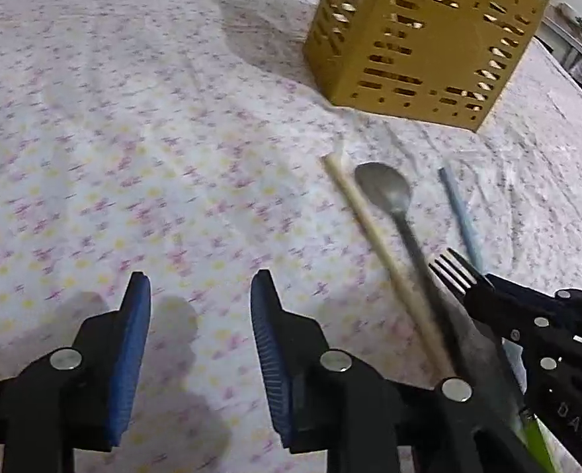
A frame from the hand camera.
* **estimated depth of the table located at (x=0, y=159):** 15.9 centimetres
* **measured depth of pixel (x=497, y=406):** 17.9 centimetres
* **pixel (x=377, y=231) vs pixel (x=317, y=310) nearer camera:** Pixel (x=317, y=310)
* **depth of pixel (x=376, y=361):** 17.3 centimetres
